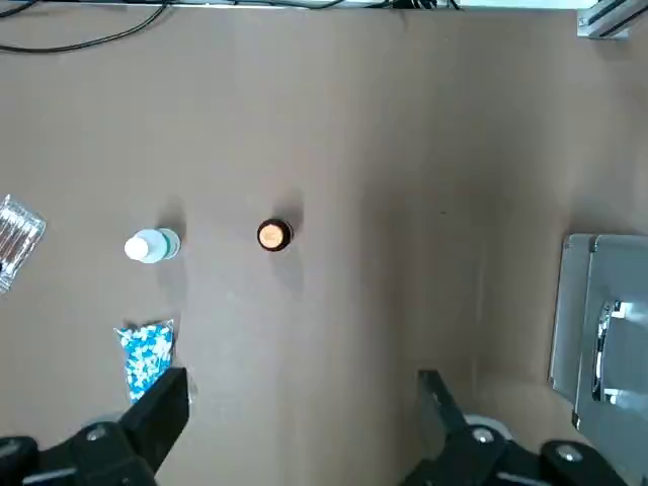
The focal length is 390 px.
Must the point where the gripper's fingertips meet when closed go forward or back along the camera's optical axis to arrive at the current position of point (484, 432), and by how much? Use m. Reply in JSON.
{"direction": "back", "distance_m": 0.060}

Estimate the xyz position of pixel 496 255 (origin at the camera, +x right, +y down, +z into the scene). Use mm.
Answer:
(265, 11, 607)

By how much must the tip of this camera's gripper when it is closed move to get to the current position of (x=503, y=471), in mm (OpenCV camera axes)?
(48, 0, -68)

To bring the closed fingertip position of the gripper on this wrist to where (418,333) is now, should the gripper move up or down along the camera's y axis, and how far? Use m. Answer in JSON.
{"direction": "down", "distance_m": 0.082}

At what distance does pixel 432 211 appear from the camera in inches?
23.60

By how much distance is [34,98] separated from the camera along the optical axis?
569 mm

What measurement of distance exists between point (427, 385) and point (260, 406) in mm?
541

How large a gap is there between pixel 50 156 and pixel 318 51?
426 mm

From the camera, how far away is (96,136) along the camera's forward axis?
57.6 centimetres

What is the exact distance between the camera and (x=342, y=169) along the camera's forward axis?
59.1cm

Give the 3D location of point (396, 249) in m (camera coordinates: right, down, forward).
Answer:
(0.108, 0.001, 0.601)

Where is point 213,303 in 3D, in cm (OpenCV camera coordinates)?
(-17.1, 8.3, 59.8)

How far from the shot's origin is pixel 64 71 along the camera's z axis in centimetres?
56.8

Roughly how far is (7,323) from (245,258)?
0.373m

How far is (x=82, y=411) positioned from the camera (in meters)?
0.601

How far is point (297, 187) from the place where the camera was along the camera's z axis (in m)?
0.591

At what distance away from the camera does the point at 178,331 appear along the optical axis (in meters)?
0.599

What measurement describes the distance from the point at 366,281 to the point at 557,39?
46.7 cm

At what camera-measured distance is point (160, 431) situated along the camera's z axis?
118mm

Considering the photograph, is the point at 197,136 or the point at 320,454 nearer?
the point at 197,136

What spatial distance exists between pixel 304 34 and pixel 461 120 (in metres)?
0.267

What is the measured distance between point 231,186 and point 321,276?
0.628 feet

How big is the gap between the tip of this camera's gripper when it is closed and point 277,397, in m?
0.494
